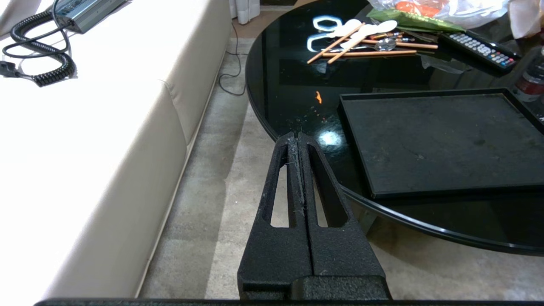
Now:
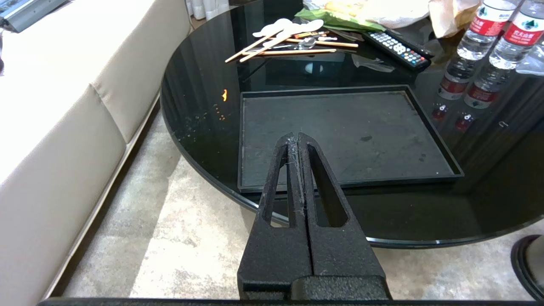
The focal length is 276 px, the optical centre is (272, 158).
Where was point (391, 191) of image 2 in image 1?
[525, 196]
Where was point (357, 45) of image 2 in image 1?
[436, 46]
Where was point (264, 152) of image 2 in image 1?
[382, 156]
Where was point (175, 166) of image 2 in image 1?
[230, 168]
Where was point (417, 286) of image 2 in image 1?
[497, 291]
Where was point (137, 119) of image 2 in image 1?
[196, 121]
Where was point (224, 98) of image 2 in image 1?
[319, 100]
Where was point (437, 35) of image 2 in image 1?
[516, 36]
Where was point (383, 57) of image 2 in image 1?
[464, 58]
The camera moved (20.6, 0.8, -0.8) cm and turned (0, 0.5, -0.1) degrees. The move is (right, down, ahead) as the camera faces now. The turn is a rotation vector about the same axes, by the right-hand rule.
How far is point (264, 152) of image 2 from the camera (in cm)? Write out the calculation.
In image 1: (382, 156)
Lens distortion: small
Without the rotation = (382, 156) rotated by (0, -0.5, 0.1) degrees = (379, 156)
Parallax in x = 379 - 264 = 115 px
Pixels from centre = 379 - 272 = 107 px
Depth = (focal length · move right - pixels from centre · move ahead) / parallax = (276 · 20.6 - 107 · (-0.8)) / 115 = (5685.6 - (-85.6)) / 115 = 5771.2 / 115 = 50.2 cm
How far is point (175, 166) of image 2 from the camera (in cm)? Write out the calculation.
In image 1: (230, 168)
Lens distortion: small
Without the rotation = (230, 168) rotated by (0, -0.5, 0.1) degrees = (228, 168)
Parallax in x = 228 - 175 = 53 px
Pixels from centre = 228 - 272 = -44 px
Depth = (focal length · move right - pixels from centre · move ahead) / parallax = (276 · 20.6 - (-44) · (-0.8)) / 53 = (5685.6 - 35.2) / 53 = 5650.4 / 53 = 106.6 cm
